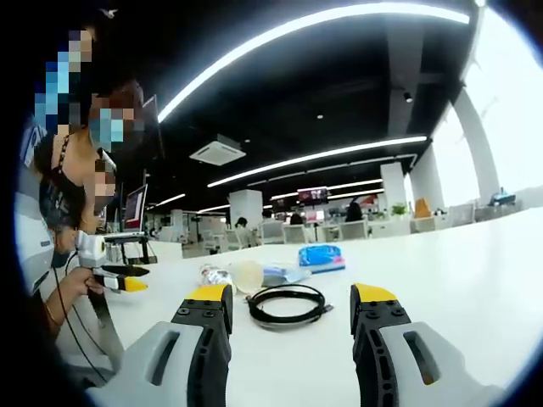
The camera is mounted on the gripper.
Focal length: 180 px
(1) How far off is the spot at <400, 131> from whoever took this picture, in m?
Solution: 3.6
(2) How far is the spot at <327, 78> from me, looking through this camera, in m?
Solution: 2.2
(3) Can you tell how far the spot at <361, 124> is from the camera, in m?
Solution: 3.5
